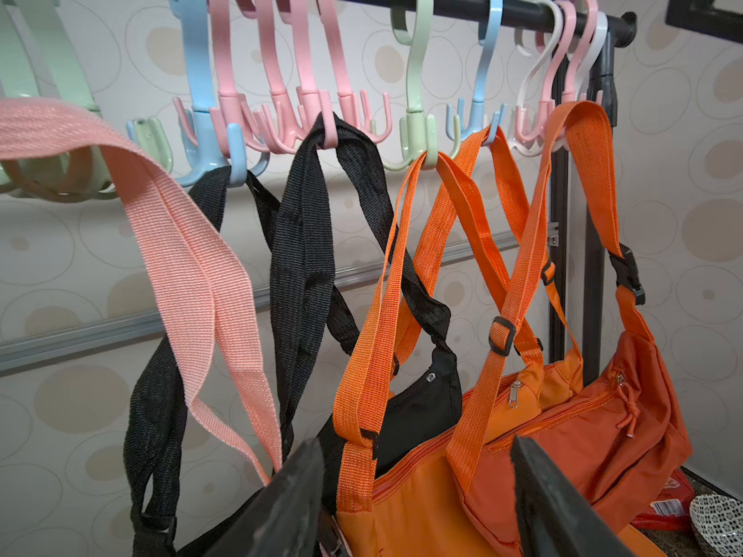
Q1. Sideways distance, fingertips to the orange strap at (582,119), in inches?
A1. 6.1 inches right.

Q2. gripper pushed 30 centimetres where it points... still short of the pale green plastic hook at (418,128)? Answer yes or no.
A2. No.

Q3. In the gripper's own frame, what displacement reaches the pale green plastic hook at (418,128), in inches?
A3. 0.1 inches right, 3.0 inches up, 8.6 inches forward.

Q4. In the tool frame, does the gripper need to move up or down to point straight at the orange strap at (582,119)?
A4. Up.

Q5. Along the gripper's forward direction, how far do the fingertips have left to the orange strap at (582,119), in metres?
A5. Around 0.255 metres.

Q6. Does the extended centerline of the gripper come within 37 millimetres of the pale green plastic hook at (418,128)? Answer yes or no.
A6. No.

